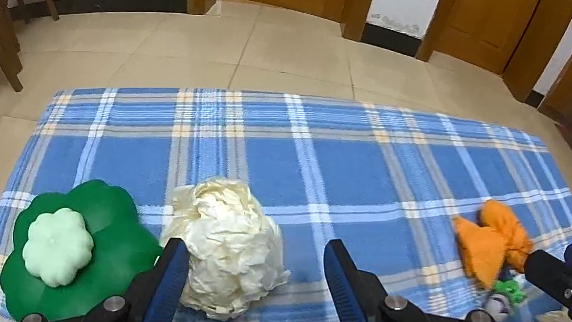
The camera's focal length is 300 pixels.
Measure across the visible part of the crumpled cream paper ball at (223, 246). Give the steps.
Real size: about 6.2 cm
Opposite edges: (202, 181), (245, 311)
Apparent size = sqrt((245 - 202)^2 + (311 - 181)^2) = 137 px
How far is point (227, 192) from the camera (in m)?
0.133
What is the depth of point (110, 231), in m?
0.129
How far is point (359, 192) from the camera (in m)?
0.188
